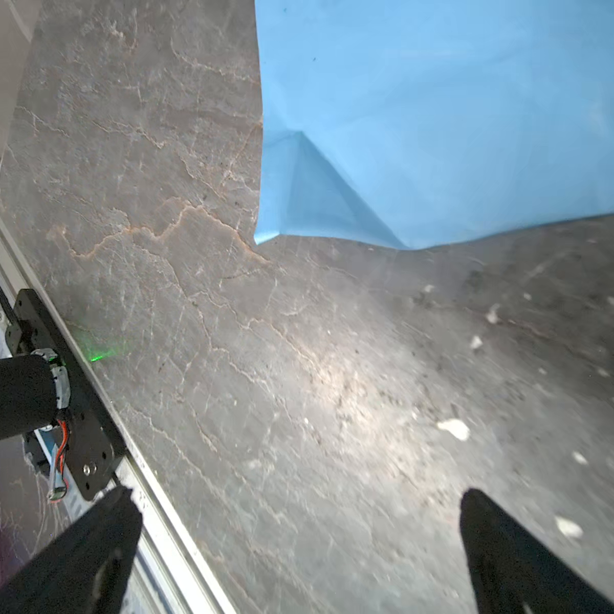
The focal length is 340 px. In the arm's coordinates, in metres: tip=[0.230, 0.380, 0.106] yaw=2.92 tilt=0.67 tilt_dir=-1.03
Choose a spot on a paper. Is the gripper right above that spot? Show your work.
Paper: pixel (460, 120)
Going straight down, the gripper lands at: (390, 416)
Offset right in the image ≈ 0.032 m
Offset up in the image ≈ 0.129 m
Image right, in the arm's axes = (cos(yaw), sin(yaw)) = (cos(2.92), sin(2.92)) = (-0.976, 0.220)
Image up, in the arm's axes = (-sin(yaw), cos(yaw)) = (-0.220, -0.976)
Move = offset right × image right + offset up × image up = 0.032 × (-0.976, 0.220) + 0.129 × (-0.220, -0.976) = (-0.060, -0.119) m
Target = tip + move = (0.230, 0.380) + (-0.060, -0.119) = (0.170, 0.261) m
Length of the move = √((-0.060)² + (-0.119)²) = 0.133 m
Lined up (within 0.02 m)? 0.133 ≥ 0.02, so no
